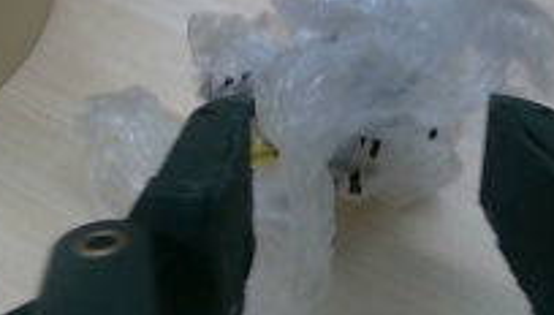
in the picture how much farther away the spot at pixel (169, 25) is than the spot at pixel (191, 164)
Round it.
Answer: 6 inches
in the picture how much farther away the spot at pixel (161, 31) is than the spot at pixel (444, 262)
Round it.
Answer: 2 inches
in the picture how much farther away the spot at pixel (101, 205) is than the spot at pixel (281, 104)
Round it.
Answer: 3 inches
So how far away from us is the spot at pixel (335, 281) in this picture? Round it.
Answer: 7 inches
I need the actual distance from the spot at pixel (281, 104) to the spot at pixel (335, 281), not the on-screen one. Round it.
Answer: 3 inches
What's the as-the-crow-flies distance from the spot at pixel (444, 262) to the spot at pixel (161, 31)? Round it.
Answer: 5 inches
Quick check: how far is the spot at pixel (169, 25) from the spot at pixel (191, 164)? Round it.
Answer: 7 inches
